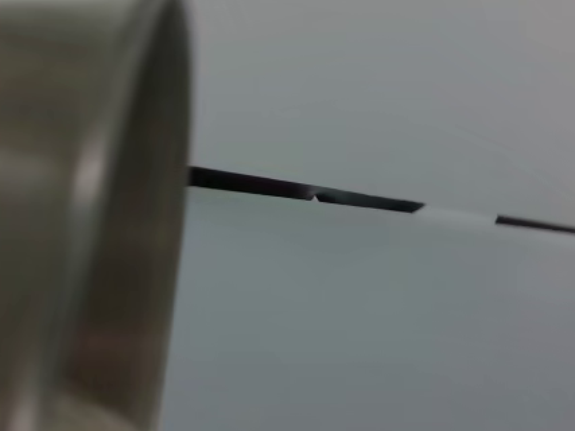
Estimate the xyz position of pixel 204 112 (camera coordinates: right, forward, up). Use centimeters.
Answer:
(-8.1, 78.7, 10.0)

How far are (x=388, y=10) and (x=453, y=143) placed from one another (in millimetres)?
151

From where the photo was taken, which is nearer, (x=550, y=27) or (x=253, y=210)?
(x=550, y=27)

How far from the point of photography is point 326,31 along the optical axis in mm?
733

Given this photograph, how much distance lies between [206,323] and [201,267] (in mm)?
78

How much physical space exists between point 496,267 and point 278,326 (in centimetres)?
23.2

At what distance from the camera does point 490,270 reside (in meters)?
0.78

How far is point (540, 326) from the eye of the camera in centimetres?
71.3

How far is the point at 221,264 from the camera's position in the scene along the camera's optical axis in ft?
2.44

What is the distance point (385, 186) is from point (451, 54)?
0.15 meters

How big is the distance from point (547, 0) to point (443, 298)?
274 millimetres

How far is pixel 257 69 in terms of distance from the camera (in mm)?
758

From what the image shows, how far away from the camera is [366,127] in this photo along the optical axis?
0.79 meters

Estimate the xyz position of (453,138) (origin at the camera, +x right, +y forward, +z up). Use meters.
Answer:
(0.159, 0.786, 0.075)

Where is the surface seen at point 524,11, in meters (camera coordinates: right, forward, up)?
(0.206, 0.711, 0.178)

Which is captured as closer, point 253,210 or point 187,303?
point 187,303

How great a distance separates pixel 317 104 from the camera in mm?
774

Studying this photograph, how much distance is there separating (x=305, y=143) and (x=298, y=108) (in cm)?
3.9

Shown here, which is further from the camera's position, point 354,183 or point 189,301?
point 354,183

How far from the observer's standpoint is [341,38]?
28.95 inches

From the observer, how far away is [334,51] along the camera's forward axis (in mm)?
744
